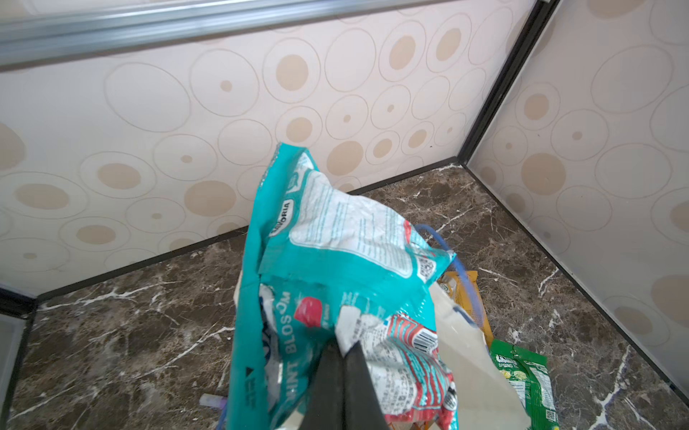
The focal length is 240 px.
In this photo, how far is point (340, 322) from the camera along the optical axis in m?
0.08

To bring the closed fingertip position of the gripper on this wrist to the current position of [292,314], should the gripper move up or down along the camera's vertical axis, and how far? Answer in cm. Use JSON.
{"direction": "up", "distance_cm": 1.7}

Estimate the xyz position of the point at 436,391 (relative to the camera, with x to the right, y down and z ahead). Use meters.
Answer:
(0.041, 0.072, 0.104)

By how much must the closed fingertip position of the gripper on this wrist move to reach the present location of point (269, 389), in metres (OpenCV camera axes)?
(-0.024, 0.004, -0.015)

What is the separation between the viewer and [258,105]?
0.44m

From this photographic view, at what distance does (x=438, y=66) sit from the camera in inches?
21.01

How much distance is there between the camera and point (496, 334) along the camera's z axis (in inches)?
19.40

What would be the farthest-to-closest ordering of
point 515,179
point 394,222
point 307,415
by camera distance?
point 515,179, point 394,222, point 307,415

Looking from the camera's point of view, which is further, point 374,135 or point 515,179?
point 515,179

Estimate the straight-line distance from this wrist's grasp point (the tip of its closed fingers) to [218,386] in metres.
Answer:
0.47

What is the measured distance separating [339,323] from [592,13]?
72.7 cm

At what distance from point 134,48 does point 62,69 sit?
8.7 cm

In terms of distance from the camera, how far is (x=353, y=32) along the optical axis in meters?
0.41

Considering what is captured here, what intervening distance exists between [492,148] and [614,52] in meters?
0.30

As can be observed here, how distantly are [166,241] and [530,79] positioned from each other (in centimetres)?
95.4

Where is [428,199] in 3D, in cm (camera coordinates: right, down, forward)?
(24.6, -4.0, 68.6)

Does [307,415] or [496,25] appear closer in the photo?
[307,415]

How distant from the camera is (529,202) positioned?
67.2 cm

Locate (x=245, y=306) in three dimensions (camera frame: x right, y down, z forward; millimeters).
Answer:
(-37, 33, 92)

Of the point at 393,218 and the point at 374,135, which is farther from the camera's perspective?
the point at 374,135

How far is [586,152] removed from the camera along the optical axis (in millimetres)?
525

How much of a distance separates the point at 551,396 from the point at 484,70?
0.66 meters

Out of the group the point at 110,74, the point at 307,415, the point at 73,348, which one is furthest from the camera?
the point at 73,348

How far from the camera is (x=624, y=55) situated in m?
0.44

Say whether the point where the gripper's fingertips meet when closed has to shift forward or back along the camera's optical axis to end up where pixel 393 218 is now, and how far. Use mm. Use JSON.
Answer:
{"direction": "forward", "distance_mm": 20}

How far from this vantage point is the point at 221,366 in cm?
44.9
